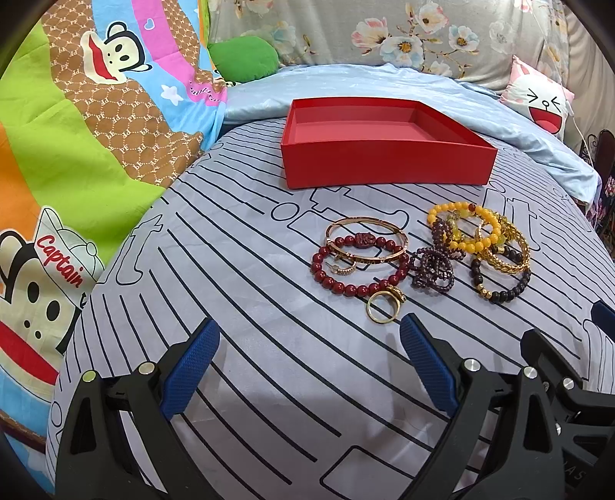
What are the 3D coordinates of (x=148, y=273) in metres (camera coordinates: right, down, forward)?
(-0.138, 0.020, 0.171)

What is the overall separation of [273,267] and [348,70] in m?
1.012

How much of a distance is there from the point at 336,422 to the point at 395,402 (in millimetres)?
32

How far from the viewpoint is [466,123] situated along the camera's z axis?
0.357 meters

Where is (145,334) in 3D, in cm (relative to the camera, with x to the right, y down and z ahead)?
(-11.7, 6.0, 13.3)

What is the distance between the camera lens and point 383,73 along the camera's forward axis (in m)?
0.758

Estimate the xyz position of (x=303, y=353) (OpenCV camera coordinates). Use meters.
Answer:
(-0.003, 0.058, 0.124)

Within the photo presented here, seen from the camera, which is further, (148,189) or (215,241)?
(148,189)

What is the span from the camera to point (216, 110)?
41.1cm

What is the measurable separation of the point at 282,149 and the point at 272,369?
177 millimetres

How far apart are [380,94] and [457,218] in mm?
410

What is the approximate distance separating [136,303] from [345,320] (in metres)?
0.161

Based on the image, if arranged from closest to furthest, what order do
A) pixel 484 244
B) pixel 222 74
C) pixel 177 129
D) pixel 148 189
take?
pixel 484 244 < pixel 148 189 < pixel 177 129 < pixel 222 74

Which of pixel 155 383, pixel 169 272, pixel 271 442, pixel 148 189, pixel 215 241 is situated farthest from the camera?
pixel 148 189

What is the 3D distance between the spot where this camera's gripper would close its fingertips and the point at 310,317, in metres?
0.011

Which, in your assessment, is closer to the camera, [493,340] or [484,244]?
[493,340]

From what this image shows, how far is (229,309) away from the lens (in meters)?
0.147

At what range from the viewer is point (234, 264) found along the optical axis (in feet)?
0.566

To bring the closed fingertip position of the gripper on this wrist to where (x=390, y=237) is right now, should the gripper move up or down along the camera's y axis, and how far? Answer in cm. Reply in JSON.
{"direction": "up", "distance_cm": 4.5}

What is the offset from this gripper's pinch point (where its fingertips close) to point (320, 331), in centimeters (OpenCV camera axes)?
(0.8, 1.3, 0.2)

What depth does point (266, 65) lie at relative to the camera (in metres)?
0.803

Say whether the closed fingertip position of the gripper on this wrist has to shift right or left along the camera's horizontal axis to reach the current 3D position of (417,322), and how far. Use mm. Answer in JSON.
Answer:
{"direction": "right", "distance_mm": 52}

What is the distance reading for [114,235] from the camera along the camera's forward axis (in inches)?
9.08

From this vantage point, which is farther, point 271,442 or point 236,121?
point 236,121

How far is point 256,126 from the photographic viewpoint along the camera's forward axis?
406mm

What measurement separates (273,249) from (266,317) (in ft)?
0.187

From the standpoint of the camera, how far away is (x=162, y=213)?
0.230 m
